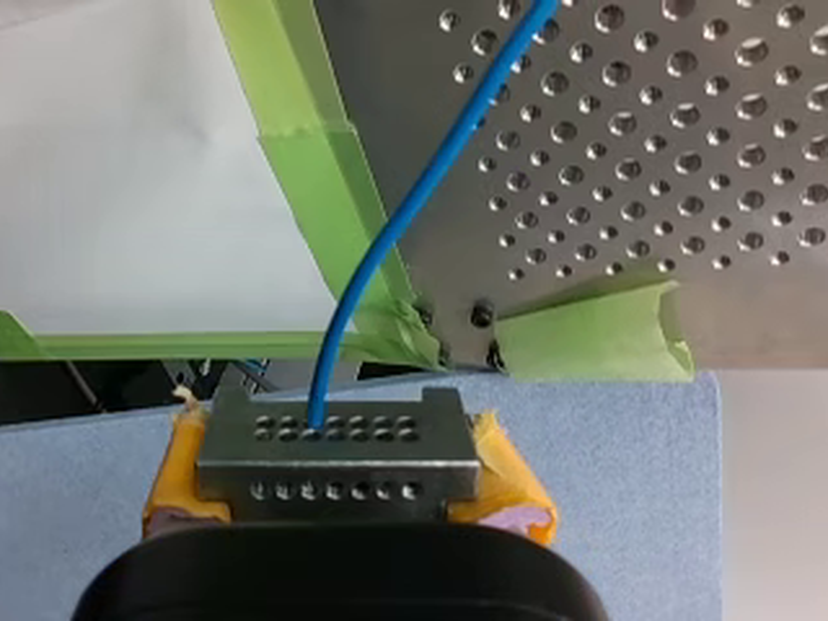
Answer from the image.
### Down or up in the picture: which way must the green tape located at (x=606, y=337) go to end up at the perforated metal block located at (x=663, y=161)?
up

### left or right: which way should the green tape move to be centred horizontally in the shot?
left

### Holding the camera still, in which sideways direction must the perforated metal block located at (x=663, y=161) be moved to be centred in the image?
left

